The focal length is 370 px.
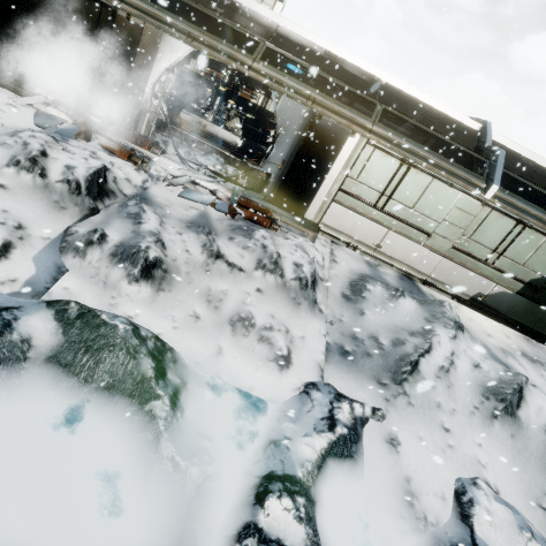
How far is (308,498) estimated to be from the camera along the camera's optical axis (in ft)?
15.8

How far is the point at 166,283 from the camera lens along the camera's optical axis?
21.1ft

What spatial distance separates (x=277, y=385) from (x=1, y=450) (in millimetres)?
3800

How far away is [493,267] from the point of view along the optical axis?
10870mm

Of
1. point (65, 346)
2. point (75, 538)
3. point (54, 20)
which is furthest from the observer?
point (54, 20)

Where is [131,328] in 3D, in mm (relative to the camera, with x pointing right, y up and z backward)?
(-1963, -758, -5088)

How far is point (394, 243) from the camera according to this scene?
10.7m

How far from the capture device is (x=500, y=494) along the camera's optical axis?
6.65 meters

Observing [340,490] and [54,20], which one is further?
[54,20]

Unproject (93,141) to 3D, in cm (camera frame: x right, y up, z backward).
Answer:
(-440, 325, -863)

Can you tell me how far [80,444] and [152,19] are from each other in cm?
958

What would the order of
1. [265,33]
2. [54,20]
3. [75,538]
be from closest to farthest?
[75,538]
[54,20]
[265,33]

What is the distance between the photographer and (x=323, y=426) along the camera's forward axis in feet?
19.3

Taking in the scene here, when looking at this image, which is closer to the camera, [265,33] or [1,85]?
[1,85]

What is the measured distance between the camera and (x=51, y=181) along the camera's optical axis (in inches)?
256

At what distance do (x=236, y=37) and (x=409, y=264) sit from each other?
11.2 meters

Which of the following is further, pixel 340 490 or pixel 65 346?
pixel 340 490

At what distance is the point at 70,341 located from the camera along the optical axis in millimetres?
4888

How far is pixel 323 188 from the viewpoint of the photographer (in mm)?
10290

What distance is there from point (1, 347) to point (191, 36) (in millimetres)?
8449

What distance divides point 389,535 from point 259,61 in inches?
399

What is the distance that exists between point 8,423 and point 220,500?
2.62 m

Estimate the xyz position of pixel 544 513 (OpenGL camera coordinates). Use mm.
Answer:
(4551, -4013, -6753)
